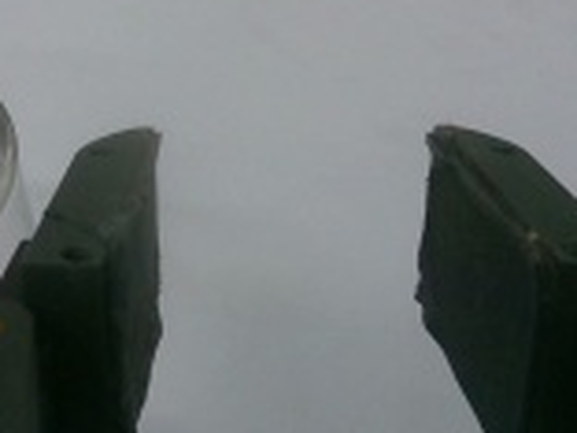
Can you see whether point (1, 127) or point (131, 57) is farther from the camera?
Of point (1, 127) and point (131, 57), the more distant from the viewpoint is point (131, 57).
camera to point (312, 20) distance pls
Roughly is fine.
The estimated depth of point (312, 20) from the camera is 0.31 meters.
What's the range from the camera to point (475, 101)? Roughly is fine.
The depth of point (475, 101) is 0.27 meters.
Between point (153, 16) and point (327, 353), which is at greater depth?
Between point (153, 16) and point (327, 353), the object deeper in the scene is point (153, 16).
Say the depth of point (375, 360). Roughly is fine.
Judging by eye, point (375, 360) is 0.20 meters from the camera.
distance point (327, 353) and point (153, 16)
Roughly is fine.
Measured in 3D, the distance from point (327, 353) to point (153, 16) is 0.17 meters.
